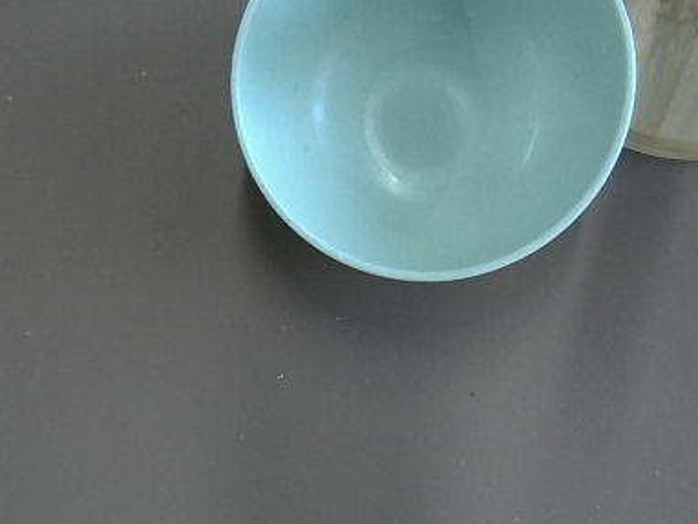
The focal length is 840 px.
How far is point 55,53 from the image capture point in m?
0.364

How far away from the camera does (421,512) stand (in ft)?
1.096

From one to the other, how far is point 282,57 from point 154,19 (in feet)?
0.253

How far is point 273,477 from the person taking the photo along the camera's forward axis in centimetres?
34.3

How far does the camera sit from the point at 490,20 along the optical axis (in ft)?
1.061

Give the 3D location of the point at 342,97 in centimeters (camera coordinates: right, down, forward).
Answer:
(-0.2, -6.3, 33.3)

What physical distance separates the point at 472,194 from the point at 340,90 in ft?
0.213

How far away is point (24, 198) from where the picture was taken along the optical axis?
0.362 m

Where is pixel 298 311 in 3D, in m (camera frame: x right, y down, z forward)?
(-0.021, 0.020, 0.345)

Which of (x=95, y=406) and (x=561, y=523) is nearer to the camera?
(x=561, y=523)

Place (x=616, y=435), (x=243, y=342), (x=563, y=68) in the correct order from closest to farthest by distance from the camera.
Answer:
(x=563, y=68) < (x=616, y=435) < (x=243, y=342)

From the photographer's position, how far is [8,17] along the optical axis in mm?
367

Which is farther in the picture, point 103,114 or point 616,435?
point 103,114

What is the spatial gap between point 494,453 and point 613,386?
54 mm

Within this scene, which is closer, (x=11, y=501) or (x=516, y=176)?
(x=516, y=176)

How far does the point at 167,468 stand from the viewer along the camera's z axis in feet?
1.144

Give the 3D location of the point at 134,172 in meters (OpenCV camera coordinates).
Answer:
(-0.089, -0.037, 0.357)

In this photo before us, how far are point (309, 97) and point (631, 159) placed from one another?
0.417 feet

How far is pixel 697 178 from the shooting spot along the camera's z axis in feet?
1.075

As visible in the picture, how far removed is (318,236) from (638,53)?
14.3 cm

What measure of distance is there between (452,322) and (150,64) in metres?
0.163

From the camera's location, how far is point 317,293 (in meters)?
0.345

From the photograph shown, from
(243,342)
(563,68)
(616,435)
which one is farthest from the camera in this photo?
(243,342)
